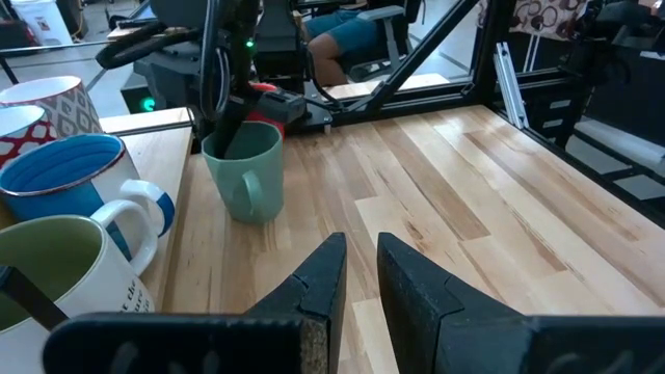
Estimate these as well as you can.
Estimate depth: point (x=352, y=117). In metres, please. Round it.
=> It's roughly 0.59m from the lens.
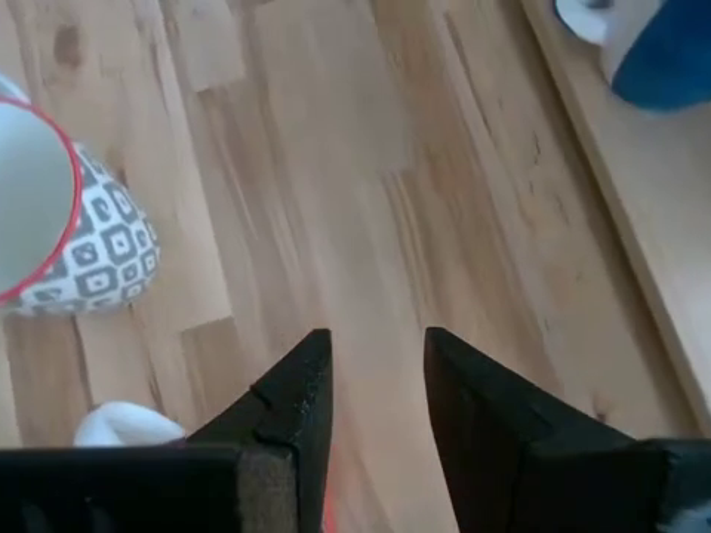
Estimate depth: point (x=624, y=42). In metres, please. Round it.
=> It's roughly 0.21m from the lens.
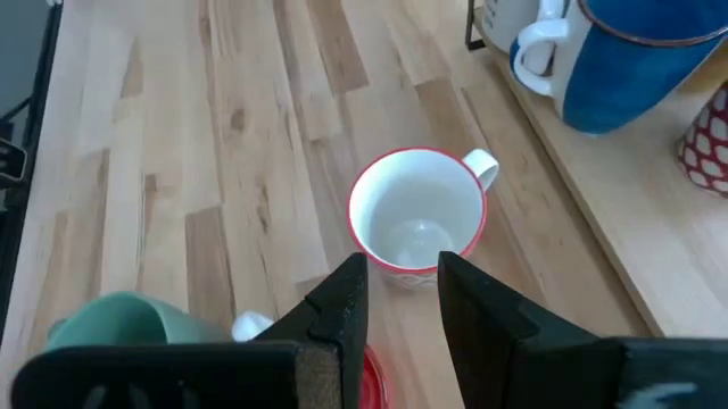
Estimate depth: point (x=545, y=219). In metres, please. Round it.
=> It's roughly 0.32m from the lens.
